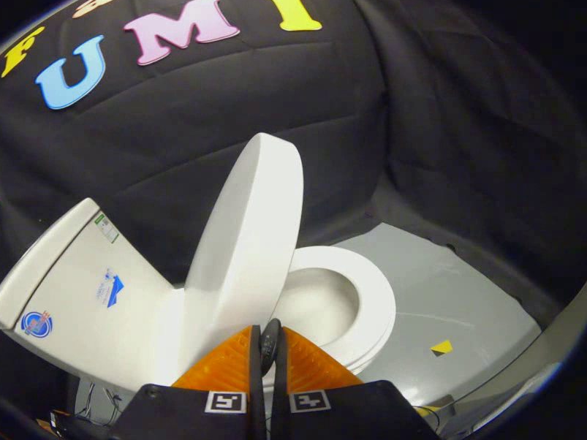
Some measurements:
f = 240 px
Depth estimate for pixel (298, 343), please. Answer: approximately 11.8 cm
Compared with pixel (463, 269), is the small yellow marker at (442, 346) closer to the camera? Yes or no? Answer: yes
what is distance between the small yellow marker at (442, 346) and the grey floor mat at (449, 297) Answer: approximately 17.5 cm
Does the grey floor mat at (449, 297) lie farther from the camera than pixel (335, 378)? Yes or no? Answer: yes
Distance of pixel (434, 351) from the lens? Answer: approximately 46.7 cm
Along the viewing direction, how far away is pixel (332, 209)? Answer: approximately 100.3 cm
